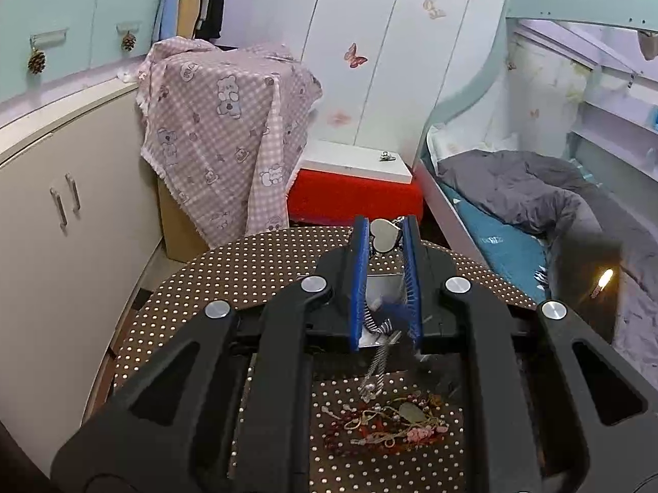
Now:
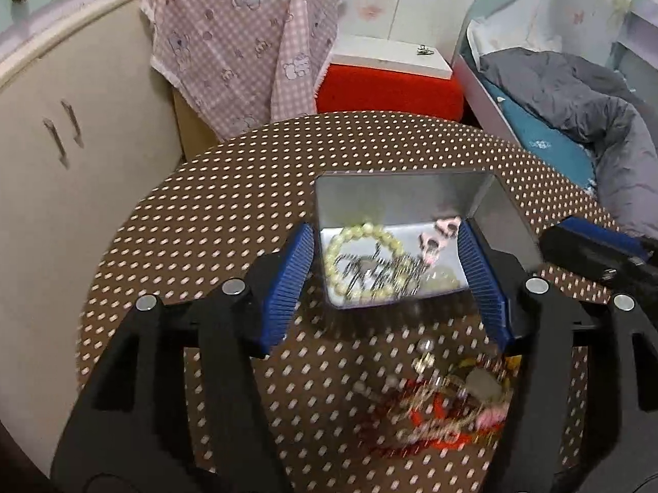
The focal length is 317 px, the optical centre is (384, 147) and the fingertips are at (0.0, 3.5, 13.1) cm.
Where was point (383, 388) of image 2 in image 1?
[341, 411]
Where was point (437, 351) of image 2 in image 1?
[378, 390]
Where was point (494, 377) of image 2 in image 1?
[419, 409]
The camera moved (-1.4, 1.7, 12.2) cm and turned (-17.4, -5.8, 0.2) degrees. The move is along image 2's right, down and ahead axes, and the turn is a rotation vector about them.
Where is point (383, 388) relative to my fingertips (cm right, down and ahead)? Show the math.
Same point in image 1: (341, 411)
Lens distortion: too large to triangulate
Depth by eye: about 15.5 cm
Right of the camera: about -0.1 cm
Down from the camera: about 15.1 cm
Offset = (right, down, depth) - fingertips = (-0.1, 15.1, 15.5) - (0.0, 3.5, 13.1) = (-0.1, 11.6, 2.4) cm
Between the fingers? no
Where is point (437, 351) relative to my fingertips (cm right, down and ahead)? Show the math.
Same point in image 1: (378, 390)
Lens distortion: too large to triangulate
Depth by eye: about 18.2 cm
Right of the camera: about 3.6 cm
Down from the camera: about 14.0 cm
Offset = (right, down, depth) - fingertips = (3.6, 14.0, 18.2) - (0.0, 3.5, 13.1) = (3.6, 10.5, 5.1) cm
Between the fingers? no
